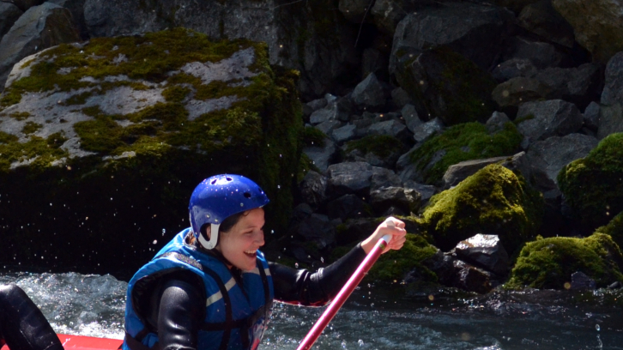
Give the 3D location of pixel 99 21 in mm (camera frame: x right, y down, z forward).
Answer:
(-2339, -1696, 24601)

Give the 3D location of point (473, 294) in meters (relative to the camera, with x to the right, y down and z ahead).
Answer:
(1.11, 0.82, 15.20)

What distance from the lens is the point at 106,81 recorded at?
17832mm

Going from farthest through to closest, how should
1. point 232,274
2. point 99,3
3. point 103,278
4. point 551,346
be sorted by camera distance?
point 99,3, point 103,278, point 551,346, point 232,274

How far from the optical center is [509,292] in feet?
49.5

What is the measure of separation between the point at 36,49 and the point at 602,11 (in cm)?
593

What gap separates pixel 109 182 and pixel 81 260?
2.57 ft

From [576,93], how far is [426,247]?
467cm

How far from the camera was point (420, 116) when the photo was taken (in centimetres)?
2120

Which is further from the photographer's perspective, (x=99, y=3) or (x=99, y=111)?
(x=99, y=3)

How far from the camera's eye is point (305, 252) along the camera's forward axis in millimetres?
16771

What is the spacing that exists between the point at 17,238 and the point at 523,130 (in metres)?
5.39

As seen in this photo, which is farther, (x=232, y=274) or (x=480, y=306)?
(x=480, y=306)

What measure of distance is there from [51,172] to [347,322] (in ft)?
9.75

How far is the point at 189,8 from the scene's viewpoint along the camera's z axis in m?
24.2

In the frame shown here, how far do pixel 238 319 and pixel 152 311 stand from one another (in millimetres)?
310

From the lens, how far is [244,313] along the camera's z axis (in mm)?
7962

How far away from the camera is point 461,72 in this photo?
2108 cm

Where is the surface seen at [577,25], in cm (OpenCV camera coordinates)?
(248, -140, 2081)

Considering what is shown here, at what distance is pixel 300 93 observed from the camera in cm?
2268

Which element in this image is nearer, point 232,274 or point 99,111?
point 232,274

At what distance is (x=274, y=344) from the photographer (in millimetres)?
12789

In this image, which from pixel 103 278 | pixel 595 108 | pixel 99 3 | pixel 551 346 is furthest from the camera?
pixel 99 3
